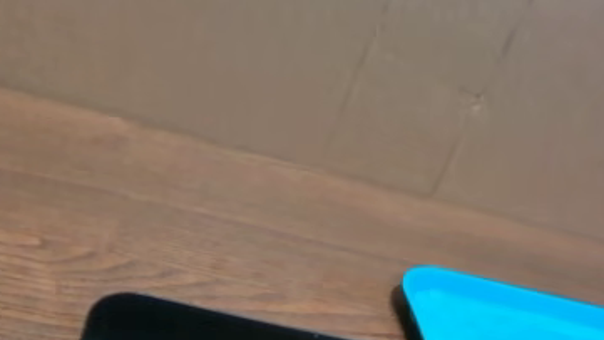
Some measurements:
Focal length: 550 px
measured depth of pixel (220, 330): 30.5 cm.
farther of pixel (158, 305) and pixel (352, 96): Pixel (352, 96).
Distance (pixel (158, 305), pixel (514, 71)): 50.2 cm.
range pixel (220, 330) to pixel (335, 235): 23.6 cm.
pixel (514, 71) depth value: 64.4 cm.
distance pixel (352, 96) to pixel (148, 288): 35.2 cm.
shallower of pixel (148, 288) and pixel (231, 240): Pixel (148, 288).
